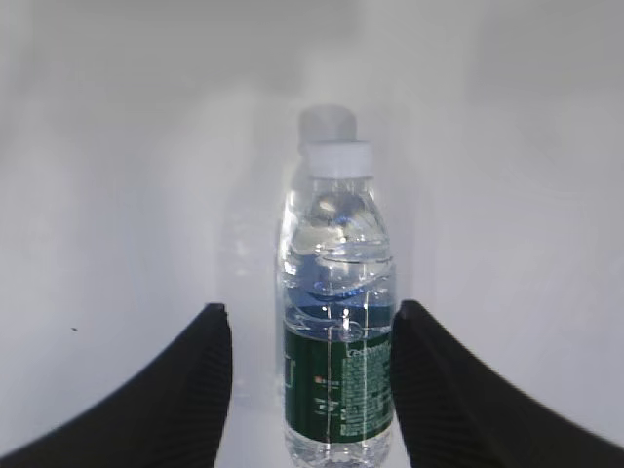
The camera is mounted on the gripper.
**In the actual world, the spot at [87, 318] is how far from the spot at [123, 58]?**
14.5 centimeters

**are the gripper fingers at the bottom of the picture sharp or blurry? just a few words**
blurry and out of focus

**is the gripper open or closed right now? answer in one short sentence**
the gripper is open.

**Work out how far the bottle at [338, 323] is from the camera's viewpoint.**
23.3 centimeters

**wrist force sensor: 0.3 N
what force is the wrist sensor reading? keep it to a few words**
0.3 N

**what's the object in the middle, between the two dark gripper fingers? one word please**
bottle

